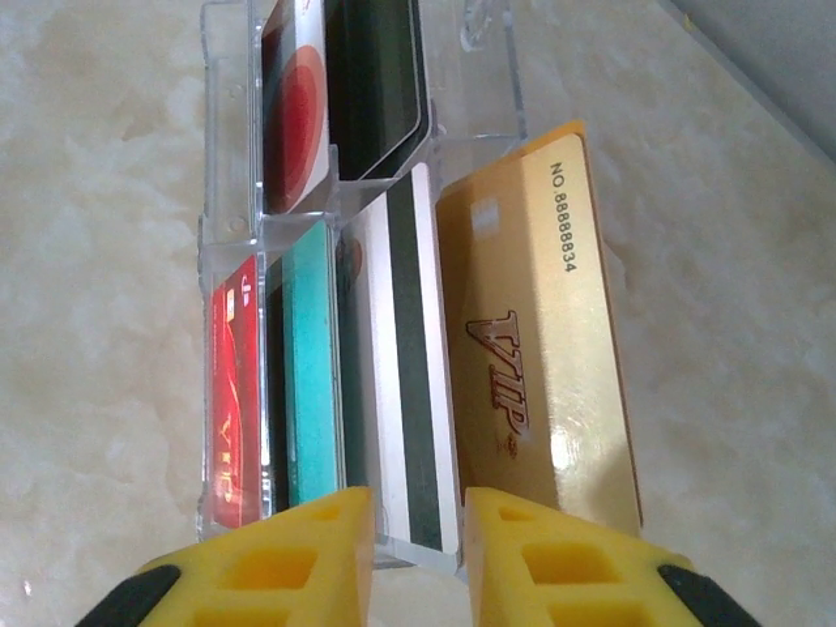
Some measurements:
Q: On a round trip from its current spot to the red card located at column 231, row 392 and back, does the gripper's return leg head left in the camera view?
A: No
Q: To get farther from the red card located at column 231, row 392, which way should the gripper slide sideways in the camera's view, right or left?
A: Right
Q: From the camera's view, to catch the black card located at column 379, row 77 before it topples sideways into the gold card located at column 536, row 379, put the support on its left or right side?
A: Right
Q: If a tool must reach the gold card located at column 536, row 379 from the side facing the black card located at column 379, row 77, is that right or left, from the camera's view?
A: Left
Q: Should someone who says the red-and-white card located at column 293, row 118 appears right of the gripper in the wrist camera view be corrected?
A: Yes
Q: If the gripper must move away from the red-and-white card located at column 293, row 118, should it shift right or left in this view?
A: Right
